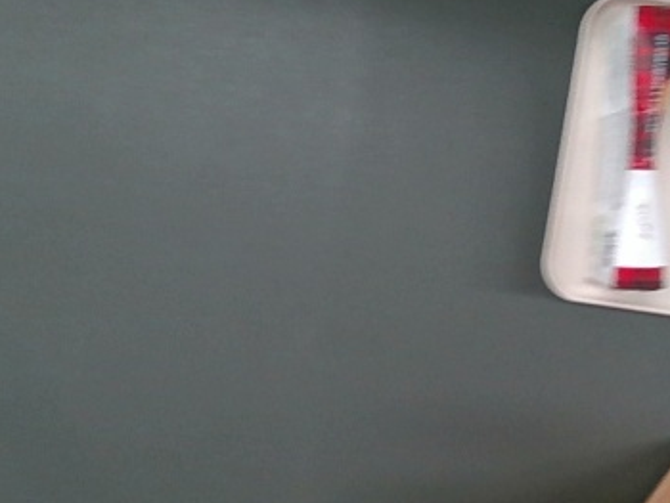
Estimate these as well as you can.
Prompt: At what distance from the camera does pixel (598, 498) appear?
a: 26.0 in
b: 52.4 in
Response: a

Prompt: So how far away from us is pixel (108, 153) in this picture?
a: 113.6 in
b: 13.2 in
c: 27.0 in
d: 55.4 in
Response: c

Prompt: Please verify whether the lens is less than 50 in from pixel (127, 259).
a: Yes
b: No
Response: a

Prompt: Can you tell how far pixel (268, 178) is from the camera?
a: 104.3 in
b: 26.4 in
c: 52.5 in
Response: b

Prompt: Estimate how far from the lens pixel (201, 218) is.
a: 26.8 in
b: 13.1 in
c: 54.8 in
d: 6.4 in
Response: a

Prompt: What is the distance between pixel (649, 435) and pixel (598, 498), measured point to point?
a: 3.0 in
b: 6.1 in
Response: a

